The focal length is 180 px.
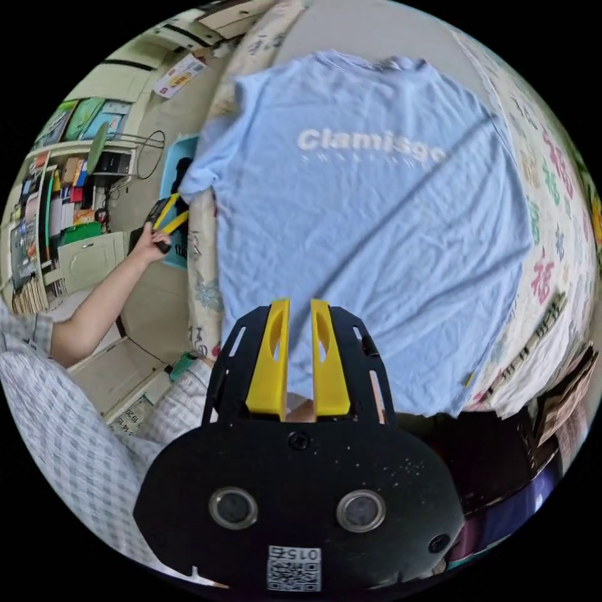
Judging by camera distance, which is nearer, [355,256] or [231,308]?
[355,256]

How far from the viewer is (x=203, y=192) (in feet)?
1.021

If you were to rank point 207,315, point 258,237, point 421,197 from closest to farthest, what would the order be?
point 421,197
point 258,237
point 207,315

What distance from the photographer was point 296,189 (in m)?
0.262

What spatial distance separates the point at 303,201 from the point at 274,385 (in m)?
0.290

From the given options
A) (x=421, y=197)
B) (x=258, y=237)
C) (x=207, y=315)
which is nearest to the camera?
(x=421, y=197)

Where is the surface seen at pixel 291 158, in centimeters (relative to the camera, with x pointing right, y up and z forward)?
(-2.0, 25.4, 24.2)

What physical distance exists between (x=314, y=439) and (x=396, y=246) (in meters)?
0.301

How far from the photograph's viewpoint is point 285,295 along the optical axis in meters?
0.340

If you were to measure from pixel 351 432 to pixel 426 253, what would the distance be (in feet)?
1.046

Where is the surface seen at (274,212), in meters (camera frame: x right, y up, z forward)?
(-0.051, 0.166, 0.287)

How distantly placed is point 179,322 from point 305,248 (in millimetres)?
1496

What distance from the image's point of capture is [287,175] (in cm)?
25.6

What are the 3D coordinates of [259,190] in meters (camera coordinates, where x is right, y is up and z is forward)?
(-0.080, 0.211, 0.277)

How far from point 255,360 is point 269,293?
0.910 ft

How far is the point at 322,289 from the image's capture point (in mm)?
316

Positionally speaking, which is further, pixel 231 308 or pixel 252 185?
pixel 231 308

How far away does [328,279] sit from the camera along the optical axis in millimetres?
307

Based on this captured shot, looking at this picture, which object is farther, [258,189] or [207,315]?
[207,315]

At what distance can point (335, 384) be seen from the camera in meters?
0.068

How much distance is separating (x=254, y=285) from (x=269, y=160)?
0.796 feet

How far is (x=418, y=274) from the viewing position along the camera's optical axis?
0.890 ft

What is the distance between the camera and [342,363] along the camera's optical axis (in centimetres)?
7.6
